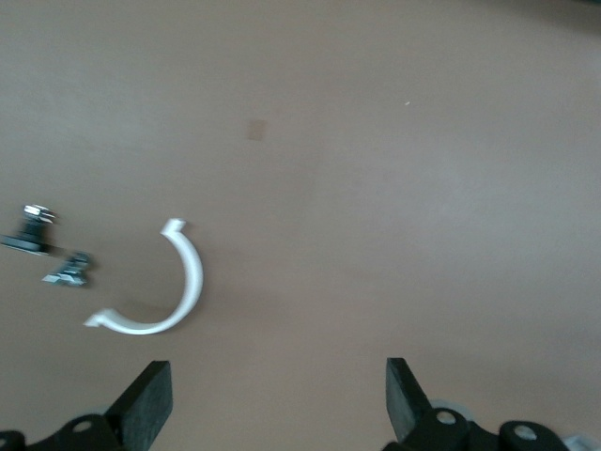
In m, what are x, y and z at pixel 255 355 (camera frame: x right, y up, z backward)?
(-0.070, -0.184, -0.531)

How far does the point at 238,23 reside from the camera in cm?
50.2

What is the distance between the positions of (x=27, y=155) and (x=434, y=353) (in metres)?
0.652

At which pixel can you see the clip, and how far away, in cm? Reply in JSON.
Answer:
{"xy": [193, 283], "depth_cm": 51.4}

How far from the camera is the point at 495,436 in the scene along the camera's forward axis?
10.2 centimetres

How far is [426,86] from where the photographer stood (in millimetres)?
509

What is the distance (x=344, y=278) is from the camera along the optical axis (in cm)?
52.5

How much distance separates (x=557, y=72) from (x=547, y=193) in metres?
0.169

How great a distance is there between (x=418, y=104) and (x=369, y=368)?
15.21 inches

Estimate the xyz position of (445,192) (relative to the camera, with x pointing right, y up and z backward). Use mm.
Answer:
(203, 53, -518)

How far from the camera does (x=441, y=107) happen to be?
20.09 inches

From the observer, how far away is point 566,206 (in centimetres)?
51.9

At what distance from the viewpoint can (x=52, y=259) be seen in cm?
52.1

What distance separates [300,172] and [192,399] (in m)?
0.369

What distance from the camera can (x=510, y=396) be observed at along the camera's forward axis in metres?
0.535
